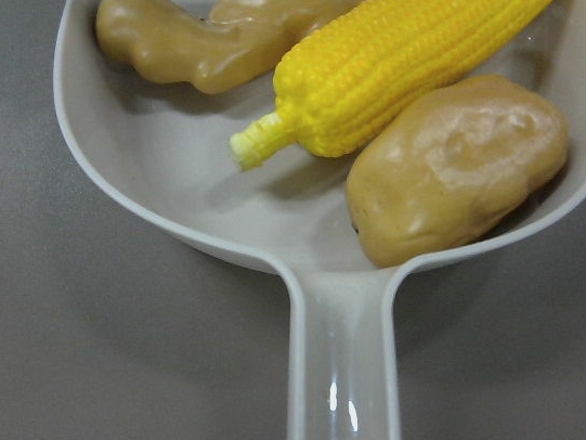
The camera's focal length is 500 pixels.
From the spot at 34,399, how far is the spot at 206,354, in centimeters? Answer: Approximately 7 centimeters.
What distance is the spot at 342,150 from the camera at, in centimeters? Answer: Somewhere near 21 centimeters.
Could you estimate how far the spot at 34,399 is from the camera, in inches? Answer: Maybe 8 inches.
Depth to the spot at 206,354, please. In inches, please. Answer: Around 8 inches.
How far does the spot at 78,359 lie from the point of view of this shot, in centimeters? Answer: Roughly 21 centimeters.
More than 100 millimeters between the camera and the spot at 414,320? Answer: Yes.
